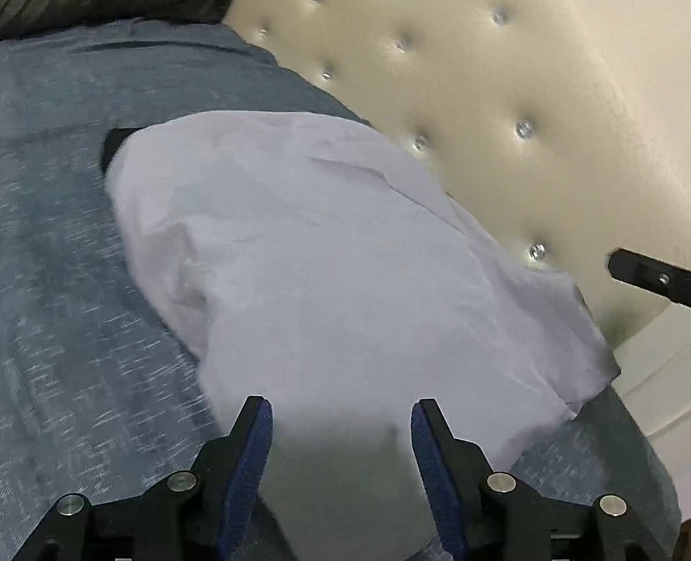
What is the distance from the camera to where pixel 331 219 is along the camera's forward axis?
256 millimetres

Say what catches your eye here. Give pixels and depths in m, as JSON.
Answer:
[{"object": "tufted cream headboard", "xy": [497, 60], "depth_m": 0.356}]

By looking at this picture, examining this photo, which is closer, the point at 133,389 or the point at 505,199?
the point at 133,389

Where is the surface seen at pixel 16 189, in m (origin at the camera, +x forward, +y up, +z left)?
(0.234, 0.081, 0.272)

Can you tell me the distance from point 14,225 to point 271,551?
283 mm

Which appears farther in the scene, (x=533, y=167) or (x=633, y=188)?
(x=533, y=167)

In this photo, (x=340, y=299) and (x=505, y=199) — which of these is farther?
(x=505, y=199)

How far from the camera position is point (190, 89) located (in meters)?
0.424

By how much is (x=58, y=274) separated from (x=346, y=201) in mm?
207

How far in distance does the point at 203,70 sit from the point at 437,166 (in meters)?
0.345

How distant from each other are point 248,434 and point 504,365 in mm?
179

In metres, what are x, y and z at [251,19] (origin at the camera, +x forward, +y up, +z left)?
(0.555, 0.453, 0.158)

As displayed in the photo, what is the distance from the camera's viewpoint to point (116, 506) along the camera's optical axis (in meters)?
0.062

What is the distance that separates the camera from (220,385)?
17.0 cm

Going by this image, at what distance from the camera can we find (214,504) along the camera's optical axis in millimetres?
67

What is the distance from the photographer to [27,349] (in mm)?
171

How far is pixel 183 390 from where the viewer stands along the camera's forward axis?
199 mm

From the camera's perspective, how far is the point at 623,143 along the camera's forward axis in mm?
299
